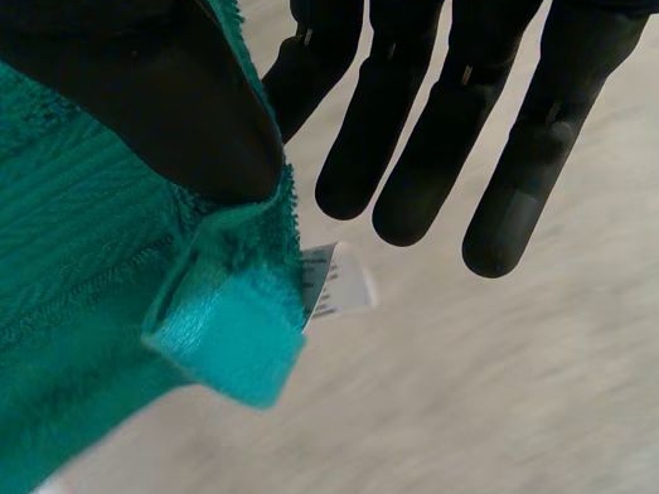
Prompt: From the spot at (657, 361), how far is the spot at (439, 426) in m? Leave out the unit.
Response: 0.240

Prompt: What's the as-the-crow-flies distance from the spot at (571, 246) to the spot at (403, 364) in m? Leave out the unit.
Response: 0.213

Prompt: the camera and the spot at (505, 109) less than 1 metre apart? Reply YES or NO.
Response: YES.

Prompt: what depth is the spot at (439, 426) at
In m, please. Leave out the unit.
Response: 0.505

